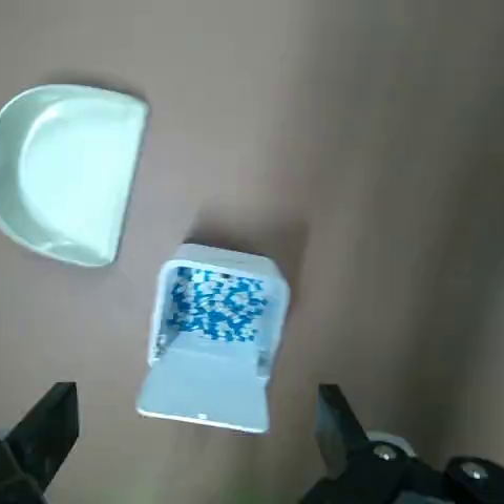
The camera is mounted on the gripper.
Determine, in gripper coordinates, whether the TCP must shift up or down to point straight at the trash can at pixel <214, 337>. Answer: Down.
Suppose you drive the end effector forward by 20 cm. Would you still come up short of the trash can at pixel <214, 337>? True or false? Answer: True.
